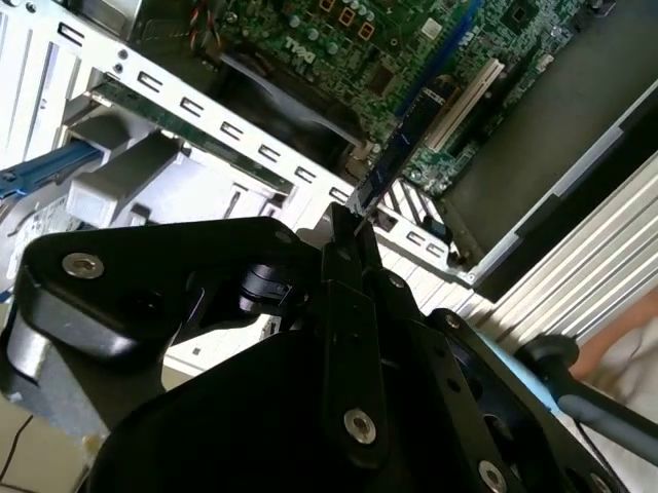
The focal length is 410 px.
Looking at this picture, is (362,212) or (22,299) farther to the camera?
(362,212)

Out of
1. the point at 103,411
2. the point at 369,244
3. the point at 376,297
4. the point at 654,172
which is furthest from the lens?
the point at 654,172

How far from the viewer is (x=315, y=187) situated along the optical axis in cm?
22.4

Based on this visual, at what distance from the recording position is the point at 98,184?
0.259 metres

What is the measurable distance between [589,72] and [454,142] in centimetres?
11.2

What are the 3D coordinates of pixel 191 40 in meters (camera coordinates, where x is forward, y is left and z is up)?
(0.271, 0.091, 0.138)

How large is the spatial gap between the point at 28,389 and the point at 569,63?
0.384 metres

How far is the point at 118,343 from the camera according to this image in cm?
6.5

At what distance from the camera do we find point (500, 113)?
1.167ft

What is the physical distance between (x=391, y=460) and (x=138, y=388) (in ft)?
0.142

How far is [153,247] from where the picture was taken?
0.275 ft

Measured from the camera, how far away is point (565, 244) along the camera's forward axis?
17.24 inches

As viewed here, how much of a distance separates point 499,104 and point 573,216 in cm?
15.8

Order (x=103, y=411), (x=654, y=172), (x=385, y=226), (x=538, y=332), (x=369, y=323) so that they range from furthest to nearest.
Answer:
(x=538, y=332) > (x=654, y=172) > (x=385, y=226) > (x=369, y=323) > (x=103, y=411)

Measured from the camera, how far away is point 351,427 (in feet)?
0.203

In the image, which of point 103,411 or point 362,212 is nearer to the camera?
point 103,411

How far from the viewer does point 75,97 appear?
258 millimetres

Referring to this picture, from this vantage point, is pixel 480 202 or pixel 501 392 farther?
pixel 480 202

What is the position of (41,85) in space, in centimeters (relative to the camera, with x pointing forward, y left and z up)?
(24.3, 17.3, 9.7)

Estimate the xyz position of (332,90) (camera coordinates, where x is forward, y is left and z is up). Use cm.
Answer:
(34.7, -0.4, 13.3)

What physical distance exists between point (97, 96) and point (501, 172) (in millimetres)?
310

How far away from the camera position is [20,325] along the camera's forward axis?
6.9 cm

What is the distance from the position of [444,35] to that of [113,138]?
29.5 centimetres
